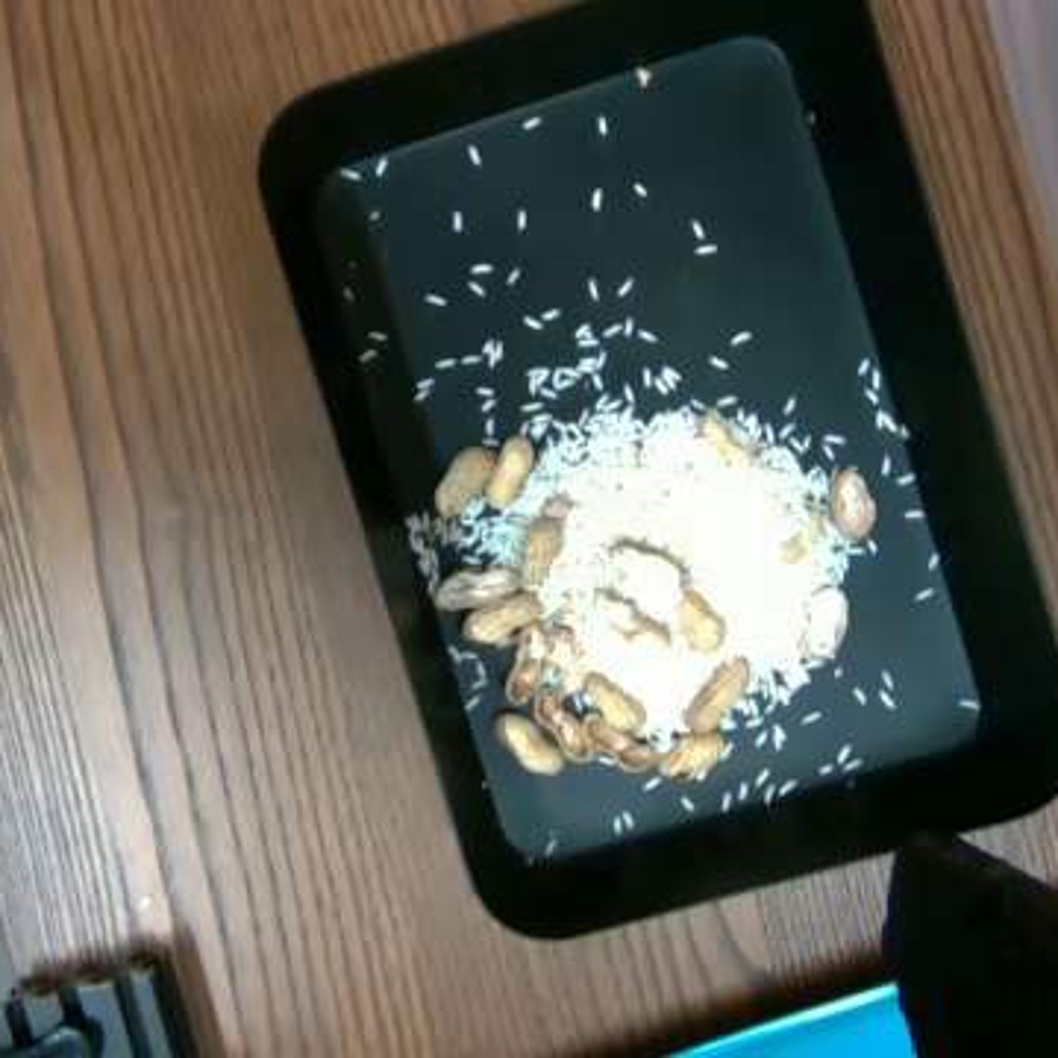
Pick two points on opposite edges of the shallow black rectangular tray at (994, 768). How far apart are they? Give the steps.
Physical size: about 19.4 cm
Edges: (367, 538), (967, 360)
Size in the image = sqrt((967 - 367)^2 + (538 - 360)^2) = 626 px
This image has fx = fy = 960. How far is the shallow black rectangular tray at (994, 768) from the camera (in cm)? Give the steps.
Distance = focal length * physical size / size in the image = 960 * 19.4 / 626 = 29.8 cm
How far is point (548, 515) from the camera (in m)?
0.320
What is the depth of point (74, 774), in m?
0.341
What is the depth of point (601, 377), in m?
0.321
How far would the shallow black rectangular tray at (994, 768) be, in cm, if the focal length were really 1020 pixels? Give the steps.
Distance = focal length * physical size / size in the image = 1020 * 19.4 / 626 = 31.6 cm
